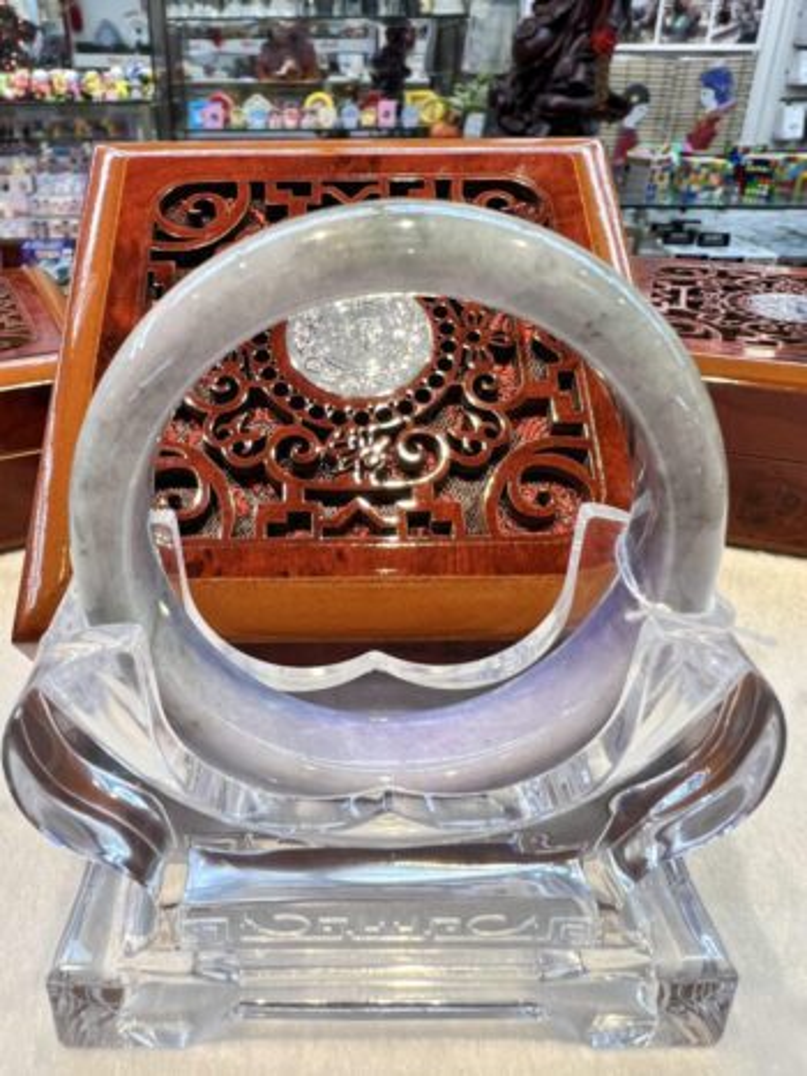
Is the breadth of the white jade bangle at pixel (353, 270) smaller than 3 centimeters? No.
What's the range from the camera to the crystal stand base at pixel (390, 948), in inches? 7.1
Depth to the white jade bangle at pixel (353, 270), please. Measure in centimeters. 15.0
